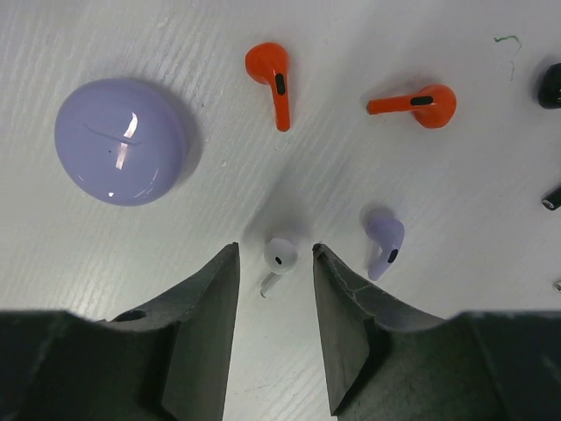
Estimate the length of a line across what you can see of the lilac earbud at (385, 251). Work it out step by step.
Real span ≈ 2.5 cm
Edge pixels: (385, 217), (385, 271)
Span in the image = 271 − 217 = 54 px
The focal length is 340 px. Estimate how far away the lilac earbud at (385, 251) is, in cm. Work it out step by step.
Distance = focal length × real span / span in the image = 340 × 2.5 / 54 = 15.7 cm
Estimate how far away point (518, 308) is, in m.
0.173
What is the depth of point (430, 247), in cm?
16.1
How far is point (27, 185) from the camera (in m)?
0.152
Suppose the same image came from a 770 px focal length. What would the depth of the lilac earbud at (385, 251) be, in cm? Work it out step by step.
Distance = focal length × real span / span in the image = 770 × 2.5 / 54 = 35.6 cm
